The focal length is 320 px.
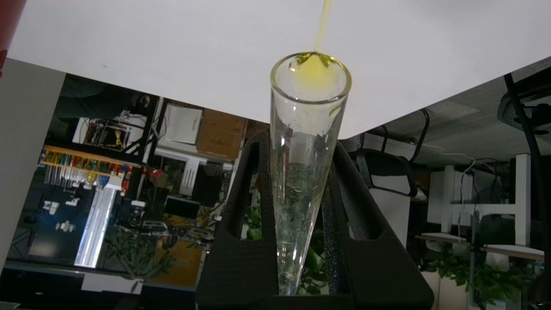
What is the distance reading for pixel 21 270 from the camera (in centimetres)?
322.6

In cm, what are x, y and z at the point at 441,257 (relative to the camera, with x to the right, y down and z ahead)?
(162.1, 100.3, 310.0)

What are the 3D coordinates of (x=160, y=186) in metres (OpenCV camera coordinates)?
(-1.108, 0.308, 3.001)

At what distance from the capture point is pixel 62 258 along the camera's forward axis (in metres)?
3.288

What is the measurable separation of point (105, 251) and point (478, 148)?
3.740 metres

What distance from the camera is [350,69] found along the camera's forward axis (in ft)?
0.946

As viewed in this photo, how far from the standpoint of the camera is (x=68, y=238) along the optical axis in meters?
3.286

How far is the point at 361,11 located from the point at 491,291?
3185 millimetres

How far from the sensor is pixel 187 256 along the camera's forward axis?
11.208ft

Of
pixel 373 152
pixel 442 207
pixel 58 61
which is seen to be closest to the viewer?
pixel 58 61

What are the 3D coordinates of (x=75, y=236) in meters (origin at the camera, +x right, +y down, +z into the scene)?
(-2.145, 0.870, 3.288)

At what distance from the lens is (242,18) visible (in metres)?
0.242

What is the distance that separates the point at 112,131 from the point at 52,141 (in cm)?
94.5

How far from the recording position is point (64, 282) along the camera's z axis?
3287mm

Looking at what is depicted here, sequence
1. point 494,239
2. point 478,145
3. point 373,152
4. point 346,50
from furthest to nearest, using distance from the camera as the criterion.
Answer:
point 494,239
point 478,145
point 373,152
point 346,50

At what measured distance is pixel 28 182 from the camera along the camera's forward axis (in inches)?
29.78

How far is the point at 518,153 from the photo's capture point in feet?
8.459

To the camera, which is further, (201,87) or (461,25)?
(201,87)

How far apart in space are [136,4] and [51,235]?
3.916 metres

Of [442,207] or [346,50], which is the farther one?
[442,207]

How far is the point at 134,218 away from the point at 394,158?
232.6cm

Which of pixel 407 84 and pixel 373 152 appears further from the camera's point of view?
pixel 373 152

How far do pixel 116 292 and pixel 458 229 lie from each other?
3.582 m
